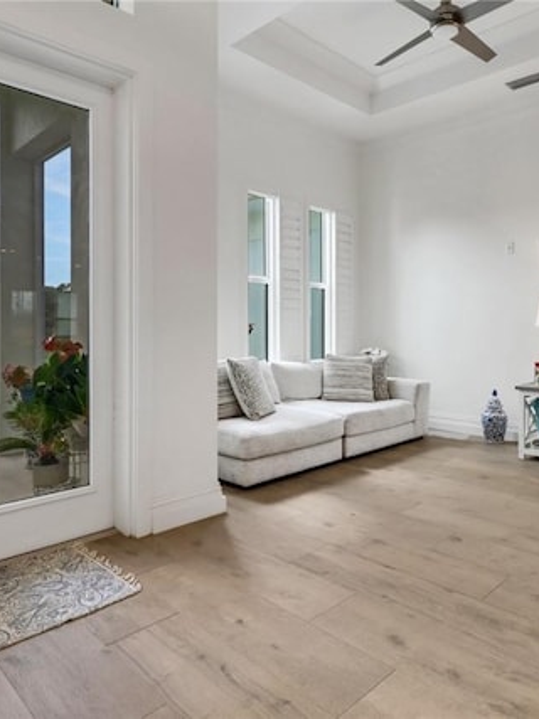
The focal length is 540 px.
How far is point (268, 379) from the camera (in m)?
4.609
